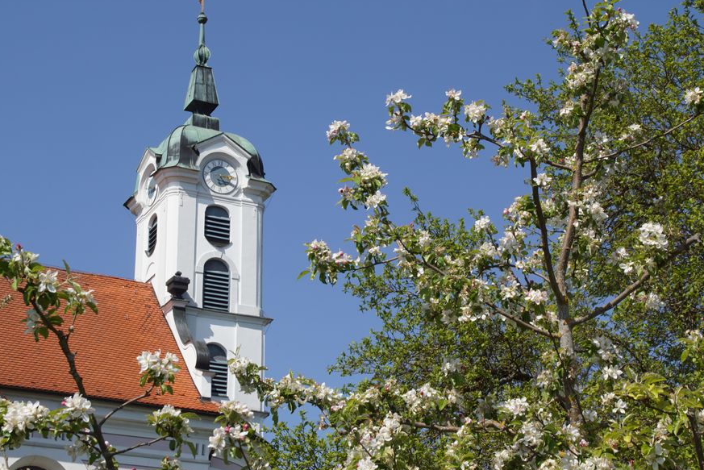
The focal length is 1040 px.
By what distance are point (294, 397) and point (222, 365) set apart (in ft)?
67.9

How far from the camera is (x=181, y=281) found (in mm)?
28986

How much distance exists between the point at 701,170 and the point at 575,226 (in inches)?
399

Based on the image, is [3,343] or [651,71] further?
[3,343]

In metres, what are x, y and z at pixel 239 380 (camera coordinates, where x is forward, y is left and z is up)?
(8.38, 0.90, -1.16)

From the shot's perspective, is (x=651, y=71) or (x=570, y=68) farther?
(x=651, y=71)

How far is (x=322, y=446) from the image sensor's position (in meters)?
20.9

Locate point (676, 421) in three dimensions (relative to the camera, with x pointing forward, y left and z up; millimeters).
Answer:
(6460, -2019, -1160)

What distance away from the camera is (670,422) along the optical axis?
666 centimetres

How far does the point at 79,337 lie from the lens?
2553cm

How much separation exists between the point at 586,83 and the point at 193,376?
763 inches

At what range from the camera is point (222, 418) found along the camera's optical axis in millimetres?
7595

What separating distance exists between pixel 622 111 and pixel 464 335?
5105 millimetres

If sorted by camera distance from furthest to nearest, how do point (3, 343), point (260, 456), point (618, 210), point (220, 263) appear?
point (220, 263), point (3, 343), point (618, 210), point (260, 456)

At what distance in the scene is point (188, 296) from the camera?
2965 centimetres

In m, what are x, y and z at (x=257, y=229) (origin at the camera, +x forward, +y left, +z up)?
(32.28, 2.92, 0.18)

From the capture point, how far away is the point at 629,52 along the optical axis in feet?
67.0

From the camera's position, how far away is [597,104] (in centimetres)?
879

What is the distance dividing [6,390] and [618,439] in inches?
710

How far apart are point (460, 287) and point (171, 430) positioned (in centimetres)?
240

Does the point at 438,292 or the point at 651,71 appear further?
the point at 651,71

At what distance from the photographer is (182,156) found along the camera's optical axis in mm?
32402

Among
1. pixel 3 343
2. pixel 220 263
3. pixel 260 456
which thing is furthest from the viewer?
pixel 220 263
